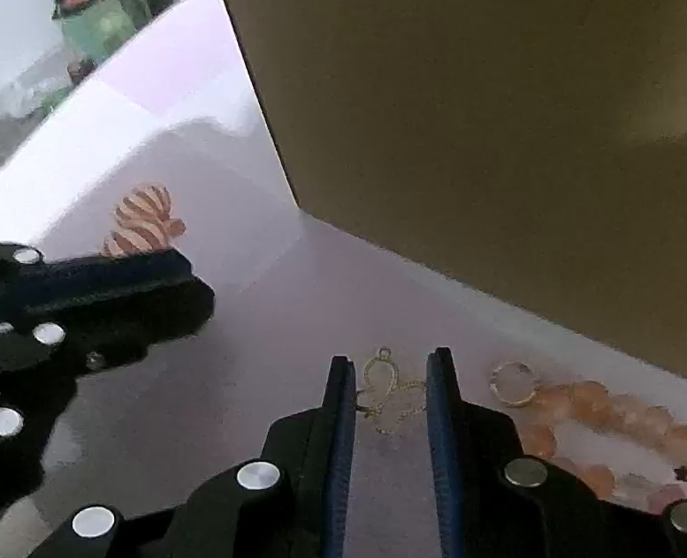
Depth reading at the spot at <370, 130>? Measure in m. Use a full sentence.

Along the camera's viewing axis, the spot at <370, 130> is 0.121 meters out.

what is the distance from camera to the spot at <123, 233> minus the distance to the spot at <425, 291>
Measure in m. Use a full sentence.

The difference in camera distance, the spot at <123, 233> minus the spot at <425, 291>, is 0.039 meters.

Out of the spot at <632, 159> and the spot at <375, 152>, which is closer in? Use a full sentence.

The spot at <632, 159> and the spot at <375, 152> differ in depth, and the closer of them is the spot at <632, 159>.

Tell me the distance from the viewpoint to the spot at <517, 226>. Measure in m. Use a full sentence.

The depth of the spot at <517, 226> is 0.118 meters.

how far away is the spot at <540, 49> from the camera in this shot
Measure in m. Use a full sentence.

The scene depth at the spot at <540, 49> is 0.075 meters.

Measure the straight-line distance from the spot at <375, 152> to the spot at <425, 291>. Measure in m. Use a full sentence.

The distance of the spot at <375, 152> from the spot at <425, 291> is about 0.048 meters.

